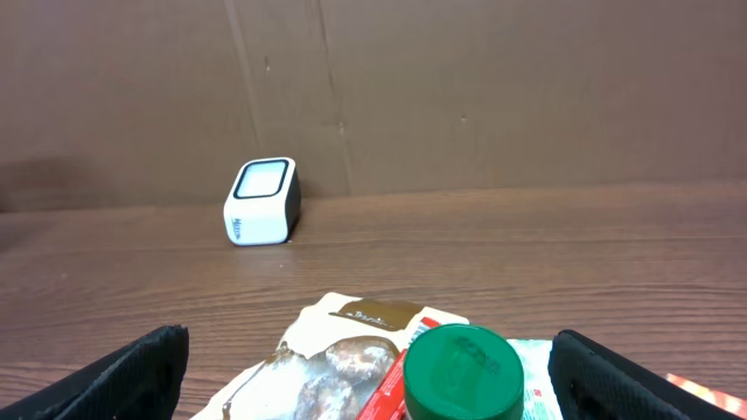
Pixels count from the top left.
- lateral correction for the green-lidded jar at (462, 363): Right
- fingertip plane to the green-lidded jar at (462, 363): 8.3cm
